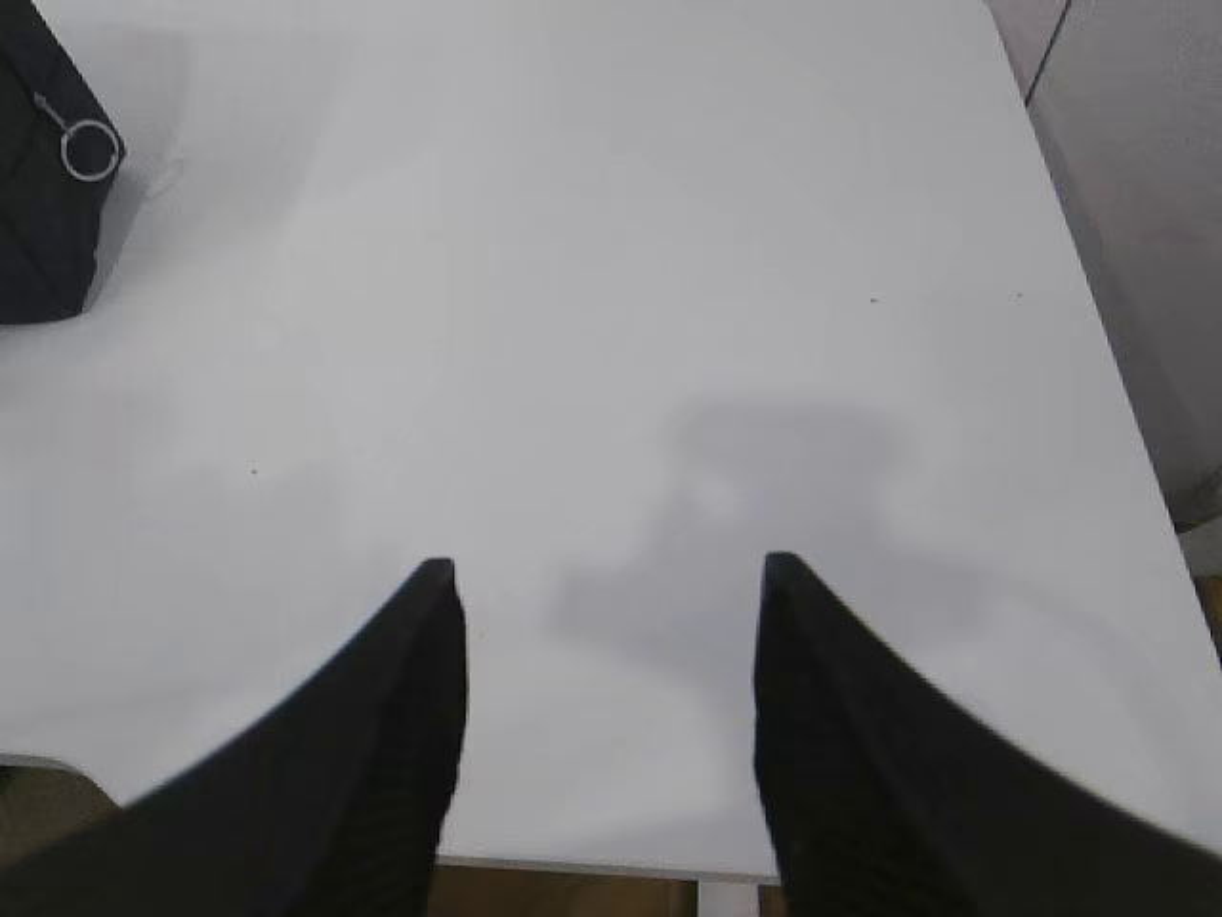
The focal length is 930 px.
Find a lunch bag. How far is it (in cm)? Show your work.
Position in the image: (39, 190)
Edge pixels: (63, 48), (63, 319)
Size in pixels = 319 − 48 = 271 px
Physical size ≈ 12.8 cm
Distance from the camera = focal length × physical size ÷ size in pixels = 930 × 12.8 ÷ 271 = 43.9 cm
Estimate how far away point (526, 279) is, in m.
0.487
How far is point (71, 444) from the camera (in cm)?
42.5
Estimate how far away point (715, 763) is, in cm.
34.5
